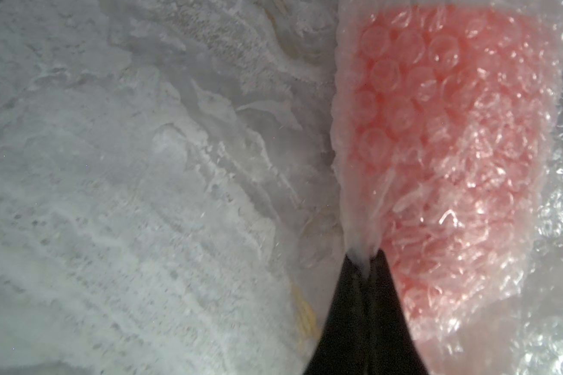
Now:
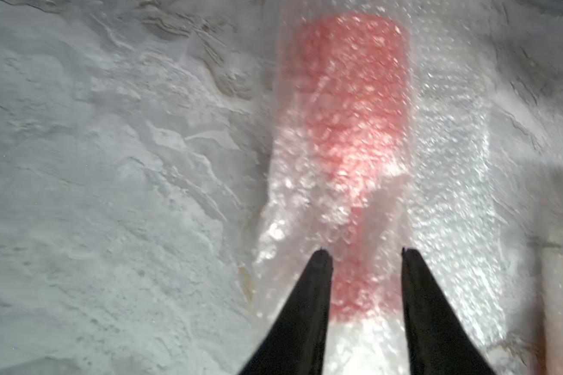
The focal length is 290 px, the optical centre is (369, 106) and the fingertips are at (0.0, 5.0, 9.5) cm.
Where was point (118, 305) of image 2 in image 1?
[144, 311]
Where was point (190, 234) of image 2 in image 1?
[235, 233]
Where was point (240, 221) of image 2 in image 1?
[298, 224]
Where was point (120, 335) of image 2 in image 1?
[144, 349]
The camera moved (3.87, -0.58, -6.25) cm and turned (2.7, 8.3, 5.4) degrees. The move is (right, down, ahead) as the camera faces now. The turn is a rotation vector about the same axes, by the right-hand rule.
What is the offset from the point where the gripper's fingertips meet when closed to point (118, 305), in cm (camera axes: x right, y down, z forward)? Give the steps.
In image 1: (144, 311)
Lens distortion: small
Corrected for the turn = (144, 311) rotated by (-2.7, -8.3, -5.4) degrees = (82, 389)
Parallax in y = 389 − 305 = 84 px
Pixels from centre = 389 − 106 = 283 px
Depth = (focal length × move down − pixels from centre × move ahead) / parallax = (290 × (-0.58) − 283 × (-6.25)) / 84 = (-168.2 − (-1768.75)) / 84 = 1600.55 / 84 = 19.1 cm
Right of the camera ≈ -16.6 cm
Down from the camera ≈ 12.4 cm
Offset = (right, down, depth) − fingertips = (-16.6, 12.4, 19.1) − (0.0, 5.0, 9.5) = (-16.6, 7.4, 9.6) cm
Would closing now pinch that exact spot? no
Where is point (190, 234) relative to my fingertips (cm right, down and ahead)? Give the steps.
In image 1: (235, 233)
Lens distortion: small
Corrected for the turn = (235, 233) rotated by (-2.7, -8.3, -5.4) degrees = (191, 276)
Parallax in y = 276 − 234 = 42 px
Pixels from centre = 276 − 106 = 170 px
Depth = (focal length × move down − pixels from centre × move ahead) / parallax = (290 × (-0.58) − 170 × (-6.25)) / 42 = (-168.2 − (-1062.5)) / 42 = 894.3 / 42 = 21.3 cm
Right of the camera ≈ -13.2 cm
Down from the camera ≈ 8.8 cm
Offset = (right, down, depth) − fingertips = (-13.2, 8.8, 21.3) − (0.0, 5.0, 9.5) = (-13.2, 3.8, 11.8) cm
Would closing now pinch that exact spot? no
